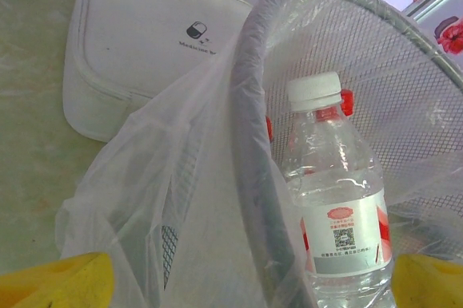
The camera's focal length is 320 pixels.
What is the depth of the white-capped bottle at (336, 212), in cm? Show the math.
Physical size ≈ 5.2 cm
Opposite edges: (300, 221), (384, 202)
Apparent size = √((384 − 300)² + (221 − 202)²) = 86 px
Distance from the camera = focal length × physical size / apparent size = 320 × 5.2 / 86 = 19.3 cm
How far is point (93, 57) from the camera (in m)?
0.282
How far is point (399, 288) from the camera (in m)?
0.097
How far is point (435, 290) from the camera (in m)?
0.077
